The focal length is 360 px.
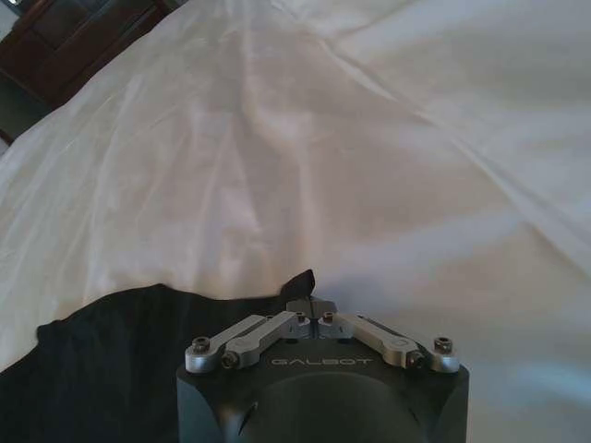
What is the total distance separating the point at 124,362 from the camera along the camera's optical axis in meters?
0.311

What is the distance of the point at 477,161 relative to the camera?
20.2cm

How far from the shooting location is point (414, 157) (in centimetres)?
24.7

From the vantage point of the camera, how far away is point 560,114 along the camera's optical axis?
166mm

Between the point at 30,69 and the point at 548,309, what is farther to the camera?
the point at 30,69

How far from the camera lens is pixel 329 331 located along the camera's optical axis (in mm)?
161

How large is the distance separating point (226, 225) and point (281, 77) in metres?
0.206

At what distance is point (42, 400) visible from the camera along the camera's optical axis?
34.2cm

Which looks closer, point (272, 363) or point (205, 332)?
point (272, 363)

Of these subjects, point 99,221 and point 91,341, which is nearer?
point 91,341

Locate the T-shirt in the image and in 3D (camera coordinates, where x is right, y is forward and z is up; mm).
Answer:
[112,354], at (-164, 324, -120)

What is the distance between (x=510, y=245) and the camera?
7.13 inches

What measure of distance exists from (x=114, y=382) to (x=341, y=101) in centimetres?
31.6

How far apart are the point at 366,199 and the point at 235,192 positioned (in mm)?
154

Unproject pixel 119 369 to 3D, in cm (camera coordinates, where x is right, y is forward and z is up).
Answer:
(-15.1, 30.9, -12.8)

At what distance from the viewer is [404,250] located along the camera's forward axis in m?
0.222

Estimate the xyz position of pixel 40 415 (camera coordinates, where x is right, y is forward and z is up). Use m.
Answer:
(-0.237, 0.333, -0.181)

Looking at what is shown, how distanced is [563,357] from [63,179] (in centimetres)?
79.9
